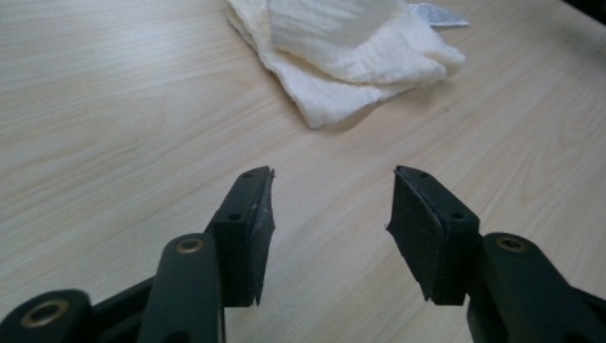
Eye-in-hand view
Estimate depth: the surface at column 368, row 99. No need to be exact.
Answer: About 22 centimeters
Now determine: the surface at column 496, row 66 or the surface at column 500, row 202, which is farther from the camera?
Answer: The surface at column 496, row 66
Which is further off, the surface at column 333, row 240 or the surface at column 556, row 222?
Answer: The surface at column 556, row 222
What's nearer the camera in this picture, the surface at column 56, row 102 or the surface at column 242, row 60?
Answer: The surface at column 56, row 102
